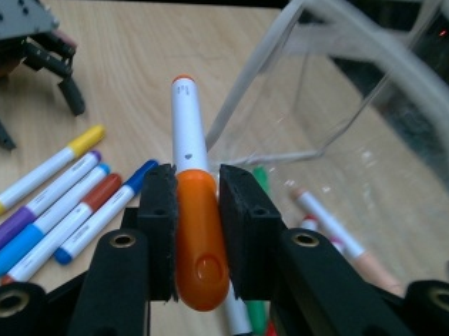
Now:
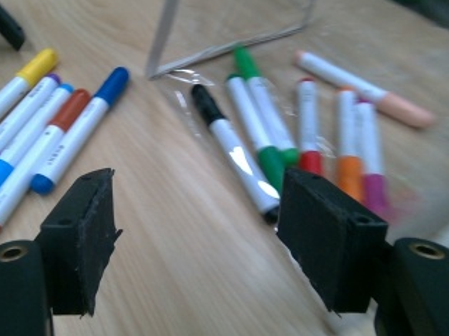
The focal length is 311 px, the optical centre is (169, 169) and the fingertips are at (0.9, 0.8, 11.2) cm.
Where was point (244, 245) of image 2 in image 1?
out of view
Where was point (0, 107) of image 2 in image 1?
[47, 173]
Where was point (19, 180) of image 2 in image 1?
[46, 249]
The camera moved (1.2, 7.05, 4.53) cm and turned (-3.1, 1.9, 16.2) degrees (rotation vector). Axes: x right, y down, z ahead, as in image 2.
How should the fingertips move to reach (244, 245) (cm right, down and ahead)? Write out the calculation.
In image 1: out of view, so can't triangulate
Depth: about 20.2 cm
Right of the camera = (x - centre x) * depth / focal length = (244 - 169) * 20.2 / 311 = 4.9 cm
Down from the camera = (y - centre y) * depth / focal length = (245 - 169) * 20.2 / 311 = 4.9 cm
Offset = (right, down, depth) - fingertips = (4.9, 4.9, 20.2) - (0.9, 0.8, 11.2) = (4.0, 4.1, 9.0) cm
Between the fingers? no
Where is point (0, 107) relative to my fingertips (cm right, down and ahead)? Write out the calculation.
In image 1: (47, 173)
Lens distortion: small
With the camera's turn undone = (47, 173) rotated by (3.1, -1.9, -16.2) degrees = (39, 192)
Disparity in y = 192 - 107 = 85 px
Pixels from centre = 192 - 169 = 23 px
Depth = (focal length * move down - pixels from centre * move ahead) / disparity = (311 * 7.05 - 23 * 4.53) / 85 = (2192.55 - 104.19) / 85 = 2088.36 / 85 = 24.6 cm
Right of the camera = (x - centre x) * depth / focal length = (0 - 169) * 24.6 / 311 = -13.4 cm
Down from the camera = (y - centre y) * depth / focal length = (107 - 169) * 24.6 / 311 = -4.9 cm
Offset = (right, down, depth) - fingertips = (-13.4, -4.9, 24.6) - (0.9, 0.8, 11.2) = (-14.3, -5.7, 13.4) cm
Between the fingers? no
